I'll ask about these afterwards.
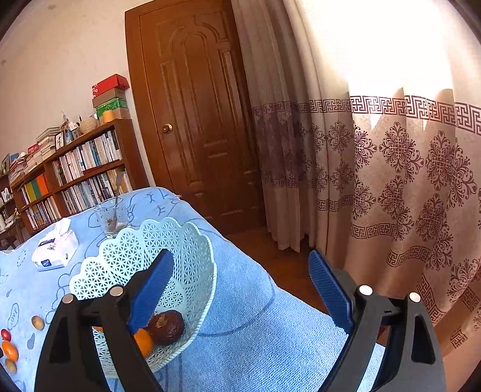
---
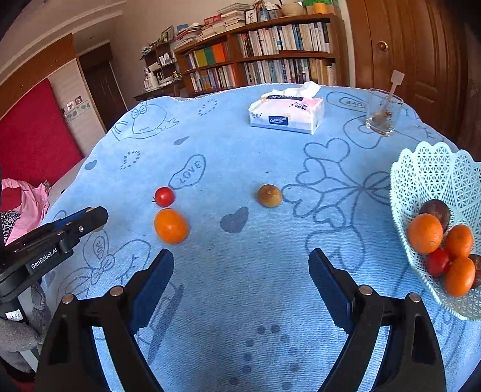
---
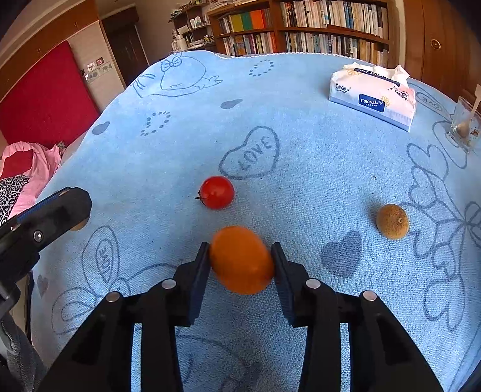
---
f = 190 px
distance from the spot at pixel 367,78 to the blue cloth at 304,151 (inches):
6.2
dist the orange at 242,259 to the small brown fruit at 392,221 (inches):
4.2
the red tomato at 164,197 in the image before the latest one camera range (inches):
9.5
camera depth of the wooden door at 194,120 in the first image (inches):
48.8
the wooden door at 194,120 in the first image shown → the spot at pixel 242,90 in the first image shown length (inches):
15.7
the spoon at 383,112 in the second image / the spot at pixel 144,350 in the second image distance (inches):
18.4
